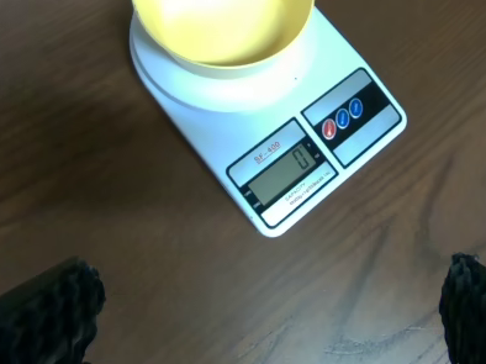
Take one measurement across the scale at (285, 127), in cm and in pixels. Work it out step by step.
Real size: about 15.1 cm
Opposite edges: (188, 141), (331, 25)
Size in the image = sqrt((331 - 188)^2 + (141 - 25)^2) = 184 px
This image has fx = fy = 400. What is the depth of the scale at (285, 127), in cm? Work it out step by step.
Distance = focal length * real size / size in the image = 400 * 15.1 / 184 = 32.8 cm
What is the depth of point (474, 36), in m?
0.38
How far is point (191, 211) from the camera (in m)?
0.30
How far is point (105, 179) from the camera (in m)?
0.30
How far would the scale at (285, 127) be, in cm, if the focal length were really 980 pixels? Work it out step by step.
Distance = focal length * real size / size in the image = 980 * 15.1 / 184 = 80.4 cm
